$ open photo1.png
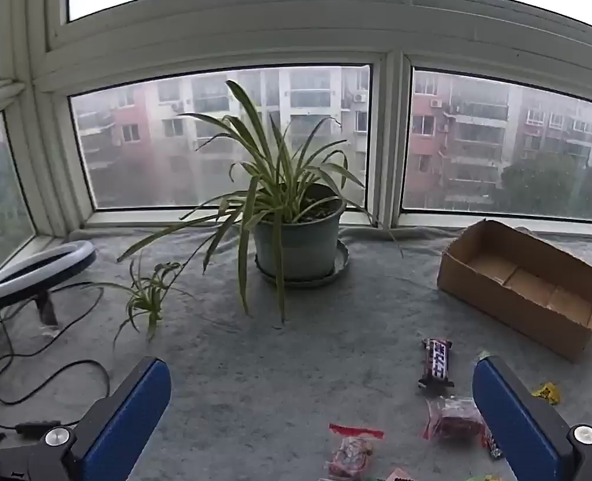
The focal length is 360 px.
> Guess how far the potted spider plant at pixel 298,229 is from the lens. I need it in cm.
approx. 48cm
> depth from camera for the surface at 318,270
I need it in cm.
approx. 53cm
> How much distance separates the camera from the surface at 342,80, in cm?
approx. 58cm
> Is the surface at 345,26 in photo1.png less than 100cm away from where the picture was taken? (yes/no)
yes
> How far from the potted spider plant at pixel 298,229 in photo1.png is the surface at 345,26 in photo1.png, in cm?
approx. 32cm
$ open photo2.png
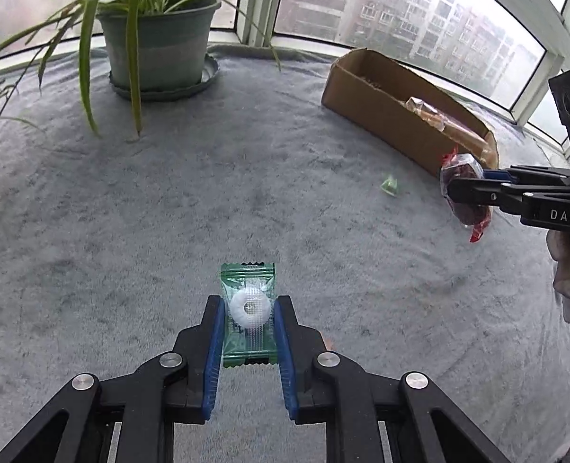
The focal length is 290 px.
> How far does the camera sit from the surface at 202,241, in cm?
approx. 22cm
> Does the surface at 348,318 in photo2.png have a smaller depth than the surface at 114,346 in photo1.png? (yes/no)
yes
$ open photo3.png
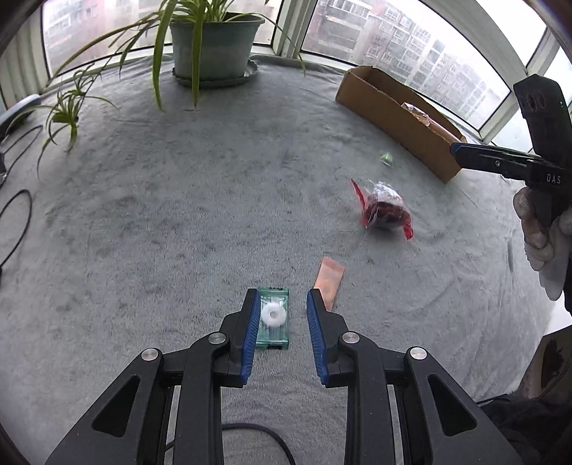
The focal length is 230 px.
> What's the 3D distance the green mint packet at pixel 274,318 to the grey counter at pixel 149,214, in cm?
approx. 14cm
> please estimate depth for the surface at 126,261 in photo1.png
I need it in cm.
approx. 63cm
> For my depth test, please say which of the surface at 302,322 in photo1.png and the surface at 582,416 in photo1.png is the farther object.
the surface at 302,322 in photo1.png
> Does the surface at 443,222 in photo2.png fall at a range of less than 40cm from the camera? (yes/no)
yes
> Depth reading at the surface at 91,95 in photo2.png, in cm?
approx. 29cm
